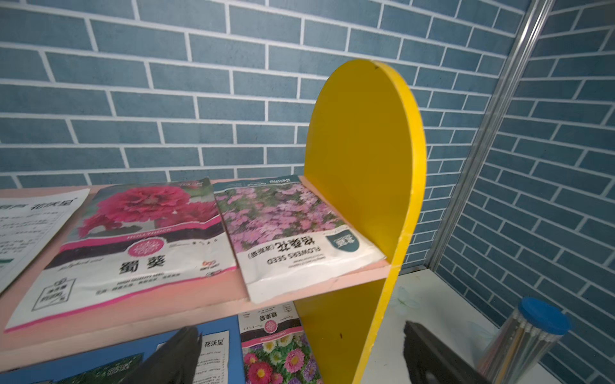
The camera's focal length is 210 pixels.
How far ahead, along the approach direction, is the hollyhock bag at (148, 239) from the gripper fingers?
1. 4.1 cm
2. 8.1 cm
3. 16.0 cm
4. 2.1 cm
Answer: 2
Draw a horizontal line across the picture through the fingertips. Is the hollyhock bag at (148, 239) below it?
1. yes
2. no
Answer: 2
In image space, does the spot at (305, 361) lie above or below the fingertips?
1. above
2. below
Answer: 2
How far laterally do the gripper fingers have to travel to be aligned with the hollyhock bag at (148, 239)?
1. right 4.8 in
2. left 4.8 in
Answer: 2
